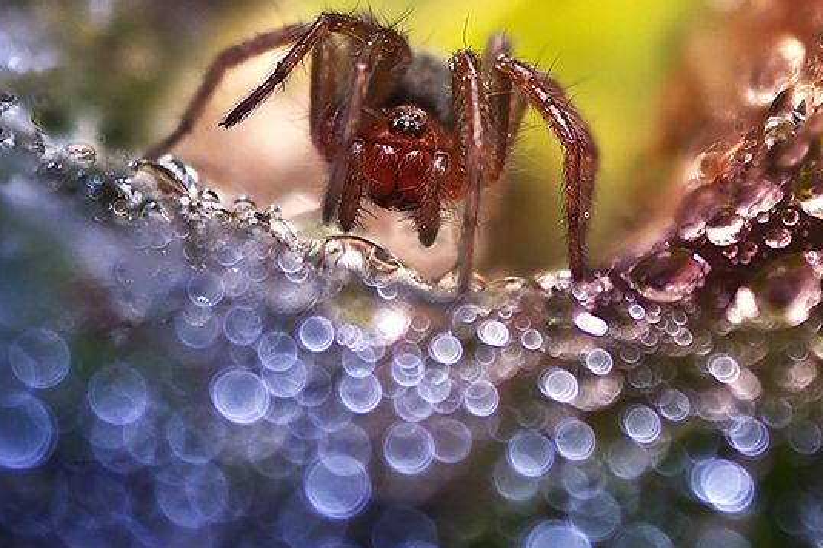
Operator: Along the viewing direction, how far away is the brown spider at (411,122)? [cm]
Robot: About 4.2 cm from the camera.
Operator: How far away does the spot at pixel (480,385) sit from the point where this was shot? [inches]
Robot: Around 1.1 in.
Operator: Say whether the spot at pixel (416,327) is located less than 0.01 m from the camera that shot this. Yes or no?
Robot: No.
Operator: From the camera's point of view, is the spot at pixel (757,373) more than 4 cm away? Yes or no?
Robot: No.
